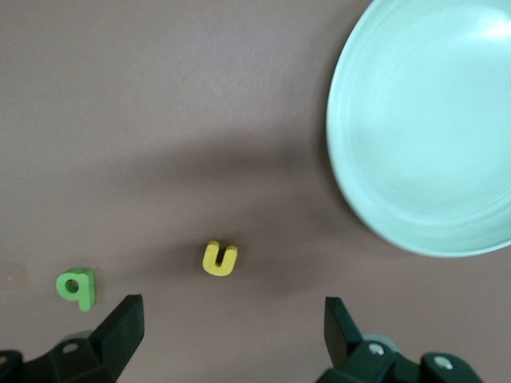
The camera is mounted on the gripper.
the blue plate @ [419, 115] vertical alignment error from the tool axis, hand camera = up by 0.108 m
the blue plate left/right from fingers = right by 0.127 m
forward distance from the fingertips along the approach axis to the blue plate = 0.066 m
